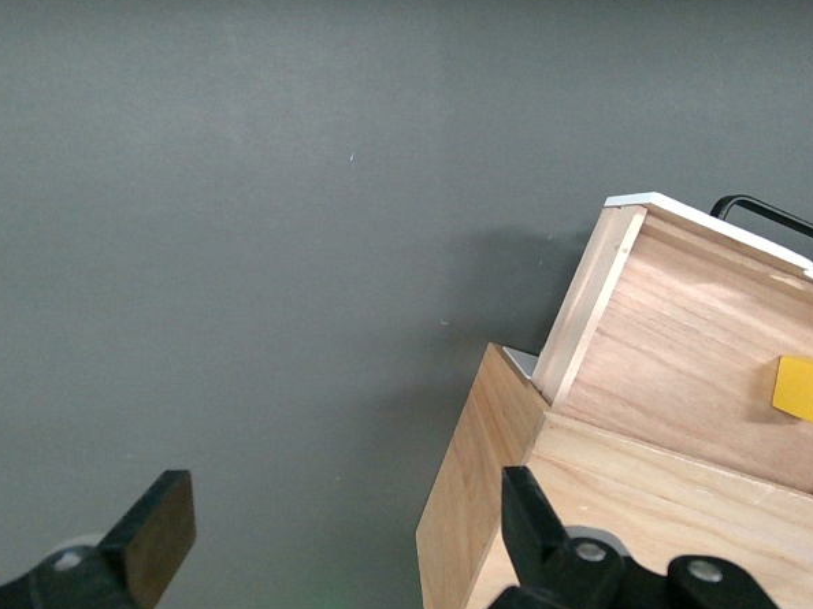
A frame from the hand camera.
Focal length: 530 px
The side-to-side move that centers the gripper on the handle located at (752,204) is 31.0 centimeters right.
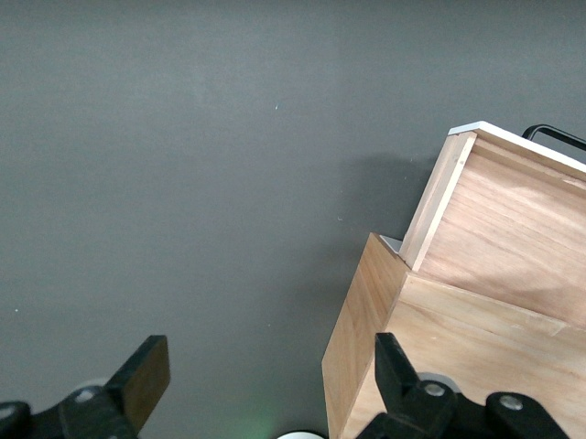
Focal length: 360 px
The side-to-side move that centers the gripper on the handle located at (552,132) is 31.3 centimeters right.
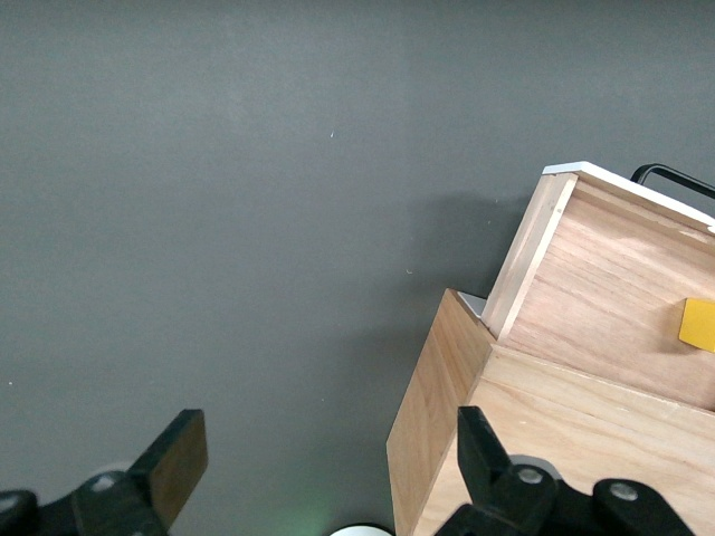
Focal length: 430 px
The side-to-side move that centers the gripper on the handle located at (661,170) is 30.6 centimeters right.
